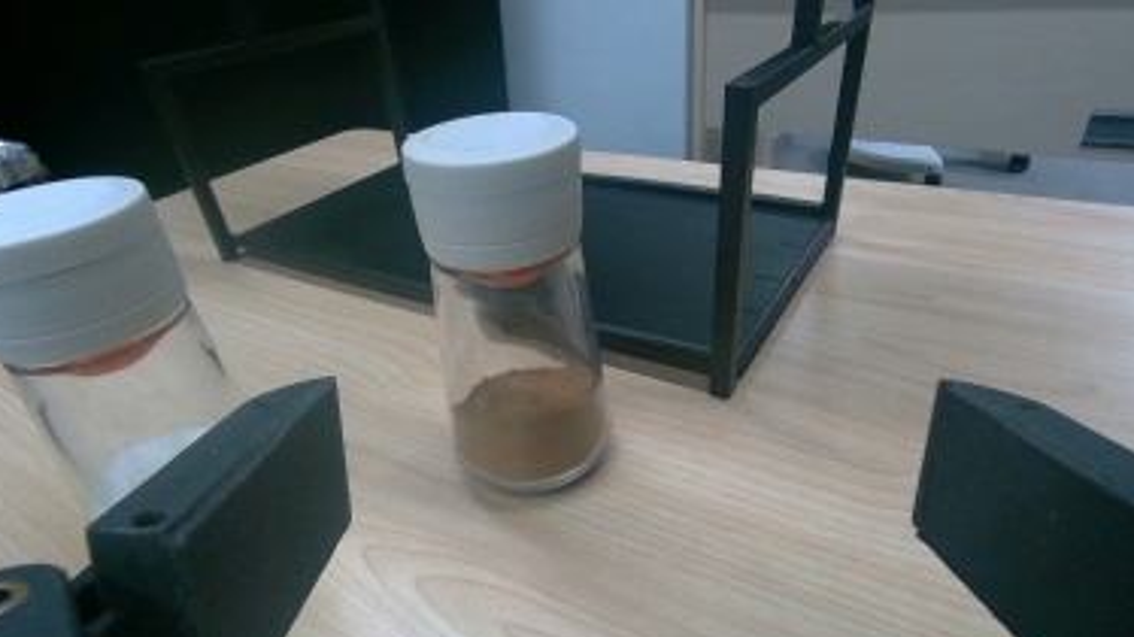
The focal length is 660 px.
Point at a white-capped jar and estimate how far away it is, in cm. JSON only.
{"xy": [495, 162], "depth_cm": 20.1}
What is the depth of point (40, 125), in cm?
101.7
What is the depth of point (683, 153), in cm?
178.1
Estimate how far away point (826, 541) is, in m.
0.249
